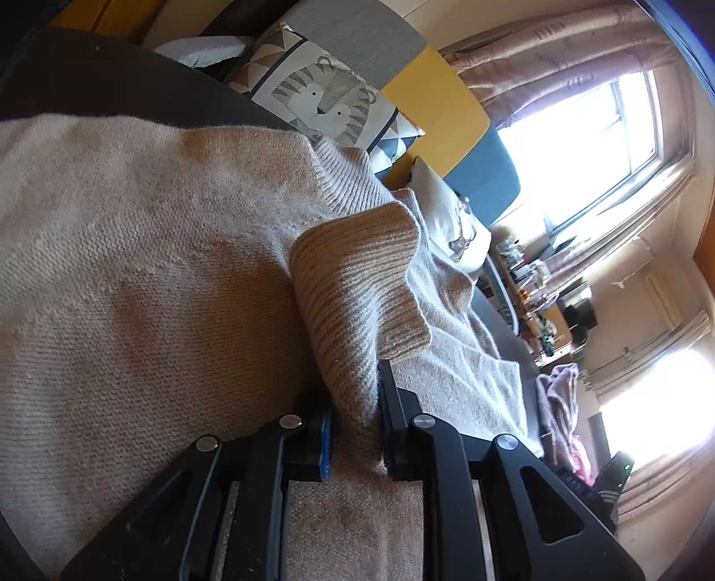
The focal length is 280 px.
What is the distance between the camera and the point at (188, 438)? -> roughly 69 millimetres
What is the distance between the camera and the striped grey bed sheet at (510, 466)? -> not in view
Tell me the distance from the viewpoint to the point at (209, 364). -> roughly 87 millimetres
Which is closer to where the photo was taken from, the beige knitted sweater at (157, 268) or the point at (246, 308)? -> the beige knitted sweater at (157, 268)
